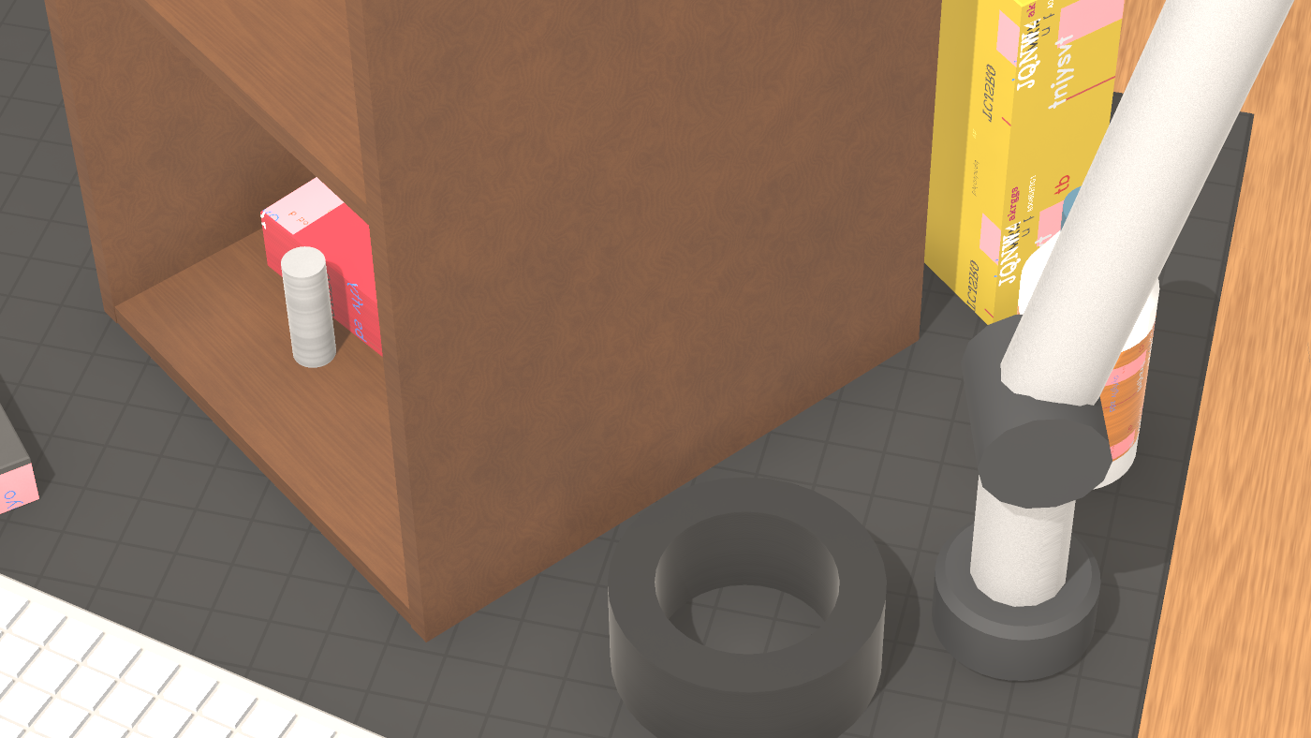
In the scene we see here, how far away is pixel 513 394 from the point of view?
4.284ft

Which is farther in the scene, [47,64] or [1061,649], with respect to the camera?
[47,64]

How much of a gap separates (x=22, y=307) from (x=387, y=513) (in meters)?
0.227

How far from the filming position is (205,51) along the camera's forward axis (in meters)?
1.257

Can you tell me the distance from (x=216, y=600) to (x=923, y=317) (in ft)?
1.163

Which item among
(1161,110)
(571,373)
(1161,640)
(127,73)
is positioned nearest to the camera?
(1161,110)

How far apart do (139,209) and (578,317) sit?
0.872 ft

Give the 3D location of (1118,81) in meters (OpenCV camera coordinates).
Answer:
(0.379, -0.236, 2.643)

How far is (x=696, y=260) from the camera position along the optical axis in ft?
4.379

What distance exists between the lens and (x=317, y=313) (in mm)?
1442

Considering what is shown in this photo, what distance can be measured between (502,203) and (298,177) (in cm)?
31.7

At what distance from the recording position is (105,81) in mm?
1407

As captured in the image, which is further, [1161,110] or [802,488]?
[802,488]

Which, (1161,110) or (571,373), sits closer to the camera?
(1161,110)

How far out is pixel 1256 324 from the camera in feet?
8.039

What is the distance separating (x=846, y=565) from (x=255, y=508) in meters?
0.271

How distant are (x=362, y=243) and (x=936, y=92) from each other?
0.269 m

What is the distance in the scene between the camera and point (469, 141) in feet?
3.920

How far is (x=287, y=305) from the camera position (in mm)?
1445

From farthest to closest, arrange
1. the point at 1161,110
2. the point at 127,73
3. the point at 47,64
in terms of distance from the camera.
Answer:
the point at 47,64 > the point at 127,73 > the point at 1161,110

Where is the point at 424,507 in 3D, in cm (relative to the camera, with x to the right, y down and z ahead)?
(-9.4, 5.6, 131.1)

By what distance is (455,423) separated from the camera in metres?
1.292

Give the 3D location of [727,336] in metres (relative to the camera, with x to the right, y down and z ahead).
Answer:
(0.031, -0.014, 1.383)
